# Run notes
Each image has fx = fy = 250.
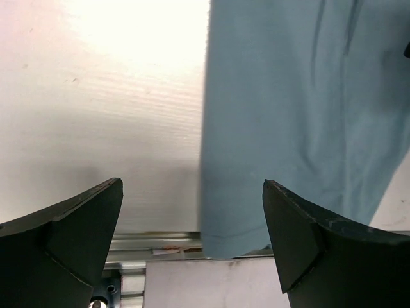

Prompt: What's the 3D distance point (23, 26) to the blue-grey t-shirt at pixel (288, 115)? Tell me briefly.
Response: Close to 9 inches.

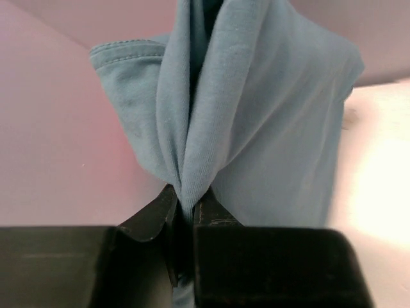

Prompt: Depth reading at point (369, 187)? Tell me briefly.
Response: Around 13 inches.

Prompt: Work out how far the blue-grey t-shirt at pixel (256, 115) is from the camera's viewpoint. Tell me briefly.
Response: I'd say 6 inches.

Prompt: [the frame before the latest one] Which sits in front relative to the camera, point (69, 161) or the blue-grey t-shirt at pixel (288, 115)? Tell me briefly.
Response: Looks like point (69, 161).

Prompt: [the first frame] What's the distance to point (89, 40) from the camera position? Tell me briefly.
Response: 7 inches, roughly.

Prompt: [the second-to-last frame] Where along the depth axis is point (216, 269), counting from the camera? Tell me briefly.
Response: The depth is 11 inches.

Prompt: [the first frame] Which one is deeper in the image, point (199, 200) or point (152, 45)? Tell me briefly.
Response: Point (199, 200), I'd say.

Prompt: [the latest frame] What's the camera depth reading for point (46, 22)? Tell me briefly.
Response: The depth is 12 inches.

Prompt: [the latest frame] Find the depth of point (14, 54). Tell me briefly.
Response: I'd say 11 inches.

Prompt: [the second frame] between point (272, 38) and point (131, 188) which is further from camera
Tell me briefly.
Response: That's point (131, 188).

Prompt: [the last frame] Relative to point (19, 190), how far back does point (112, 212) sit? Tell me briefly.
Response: Estimated 4 inches.

